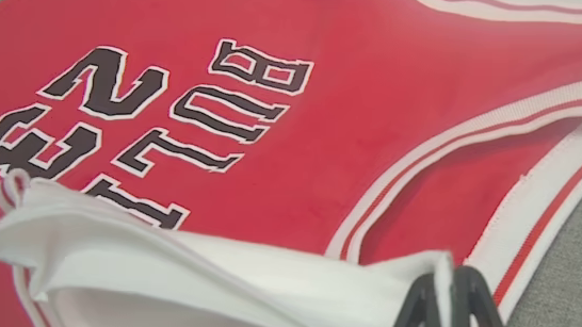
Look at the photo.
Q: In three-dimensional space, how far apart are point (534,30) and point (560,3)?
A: 2.8 centimeters or so.
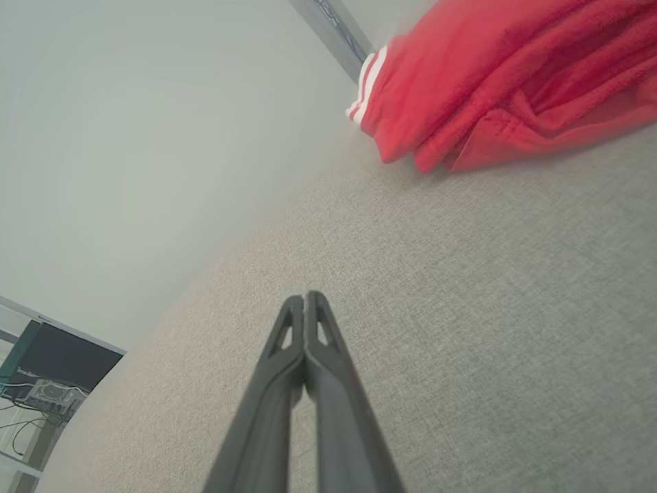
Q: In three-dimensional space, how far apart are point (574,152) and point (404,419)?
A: 15.7 centimeters or so.
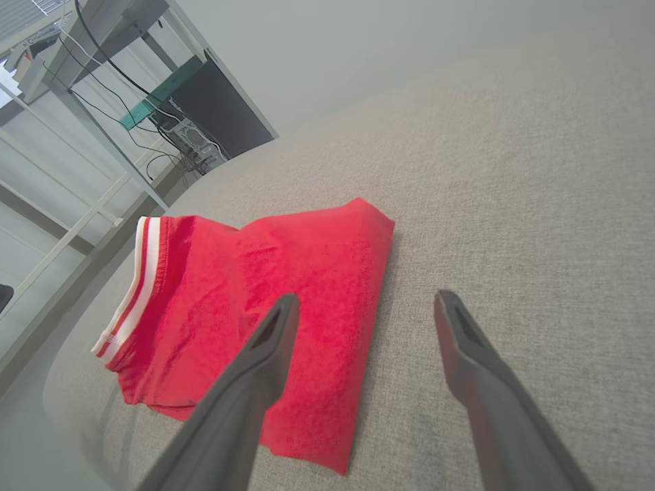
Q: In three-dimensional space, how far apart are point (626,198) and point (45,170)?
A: 194.8 centimeters or so.
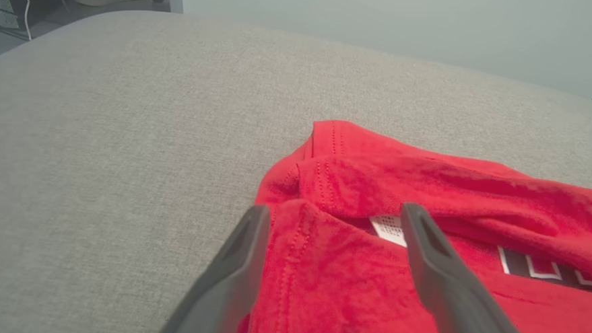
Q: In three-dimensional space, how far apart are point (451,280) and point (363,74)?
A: 29.5 centimeters or so.
